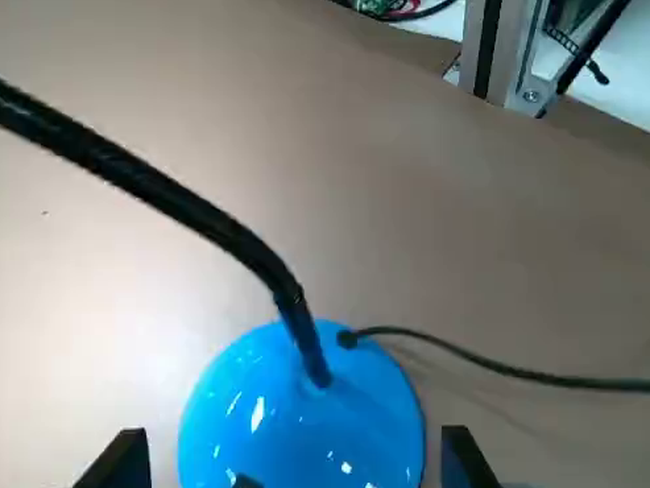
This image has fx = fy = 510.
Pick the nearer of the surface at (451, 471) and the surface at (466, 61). the surface at (451, 471)
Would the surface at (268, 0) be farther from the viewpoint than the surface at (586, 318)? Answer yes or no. yes
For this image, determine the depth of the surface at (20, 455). around 31.2 centimetres
